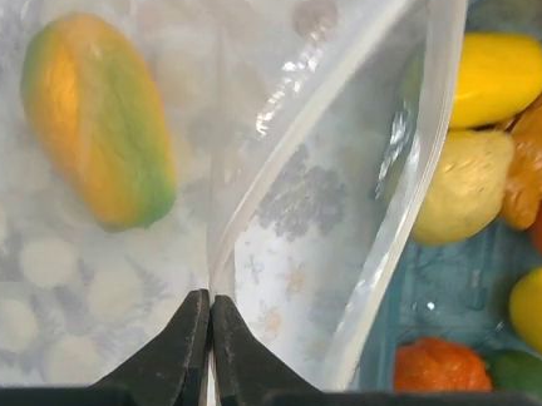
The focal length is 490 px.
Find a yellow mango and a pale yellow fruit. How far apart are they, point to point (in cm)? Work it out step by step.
Yellow mango: pixel (504, 67), depth ≈ 31.3 cm
Pale yellow fruit: pixel (463, 201), depth ≈ 30.0 cm
Difference across the image ≈ 9.4 cm
Depth difference = 31.3 - 30.0 = 1.3 cm
Total distance = √(difference across the image² + depth difference²) = √(9.4² + 1.3²) = 9.5 cm
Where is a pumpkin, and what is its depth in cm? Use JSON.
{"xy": [432, 364], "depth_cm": 34.1}
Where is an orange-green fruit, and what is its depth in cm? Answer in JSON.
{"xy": [89, 90], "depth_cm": 22.6}
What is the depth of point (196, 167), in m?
0.327
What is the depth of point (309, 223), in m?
0.354
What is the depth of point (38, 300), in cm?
31.3
